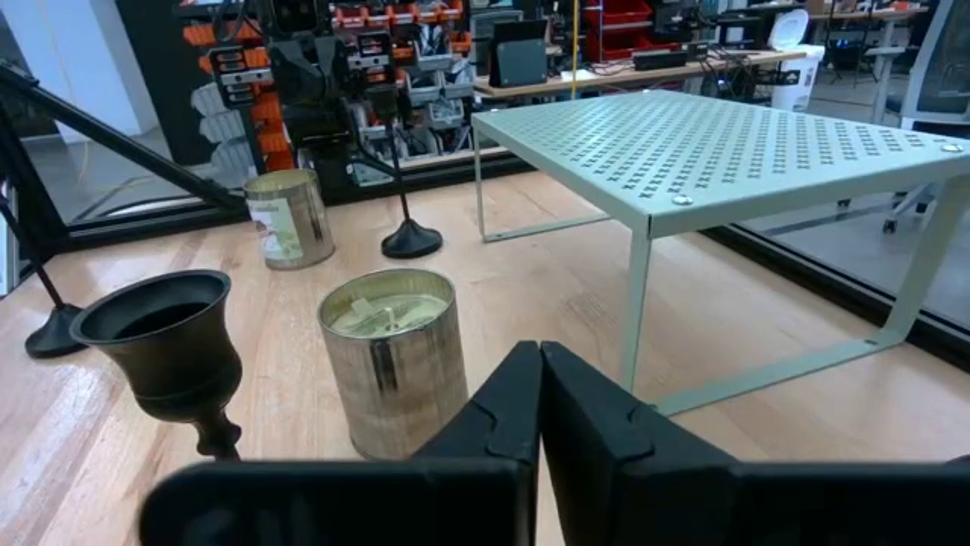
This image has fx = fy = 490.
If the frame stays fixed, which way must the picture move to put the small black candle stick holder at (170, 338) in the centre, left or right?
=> right
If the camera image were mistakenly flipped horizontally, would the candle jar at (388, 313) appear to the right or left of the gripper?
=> right
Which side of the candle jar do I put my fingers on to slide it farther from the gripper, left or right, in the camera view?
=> right
